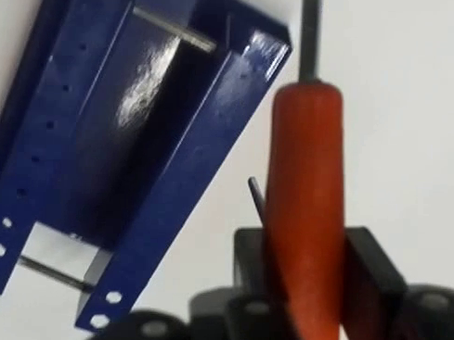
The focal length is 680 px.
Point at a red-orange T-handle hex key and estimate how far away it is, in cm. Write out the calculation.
Location: (303, 206)
Opposite edges: (266, 189), (343, 189)
Size in the image = 343 - 266 = 77 px
True size ≈ 1.8 cm
Distance from the camera = focal length × true size / size in the image = 680 × 1.8 / 77 = 15.9 cm
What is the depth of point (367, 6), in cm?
35.4
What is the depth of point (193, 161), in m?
0.357
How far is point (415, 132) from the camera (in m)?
0.393
